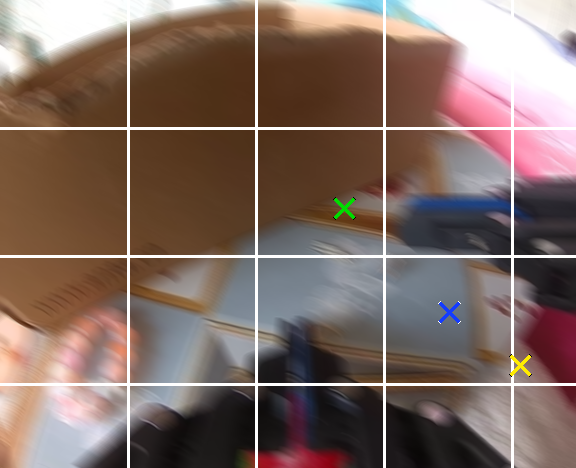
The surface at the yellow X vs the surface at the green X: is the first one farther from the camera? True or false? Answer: False
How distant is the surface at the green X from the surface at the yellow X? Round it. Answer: 6 inches
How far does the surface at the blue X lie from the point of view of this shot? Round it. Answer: 5 inches
